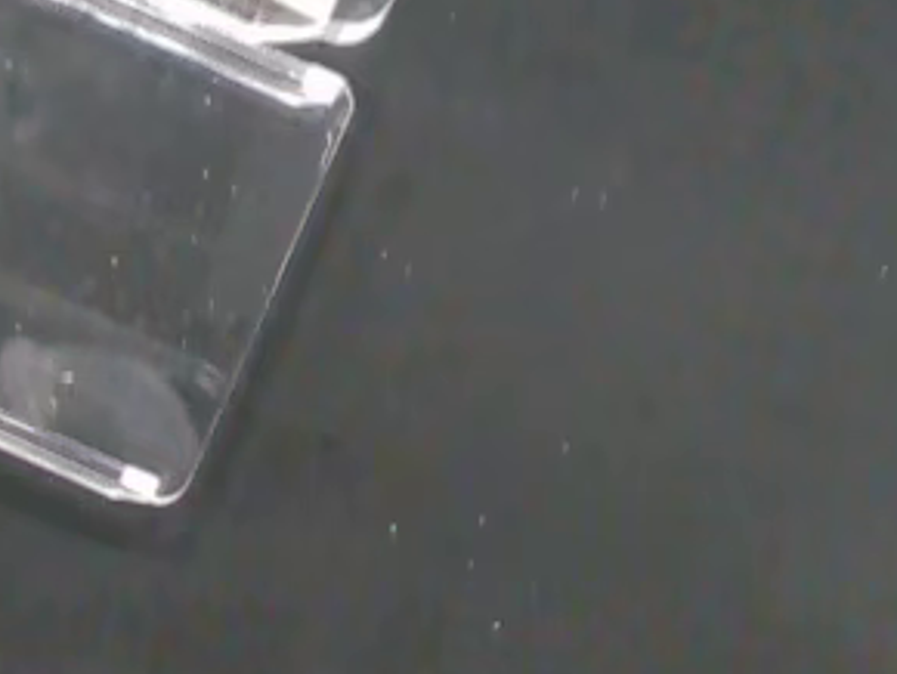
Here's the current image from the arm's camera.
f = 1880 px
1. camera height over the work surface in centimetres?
approximately 34.9 cm
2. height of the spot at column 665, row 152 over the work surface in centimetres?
approximately 0.0 cm
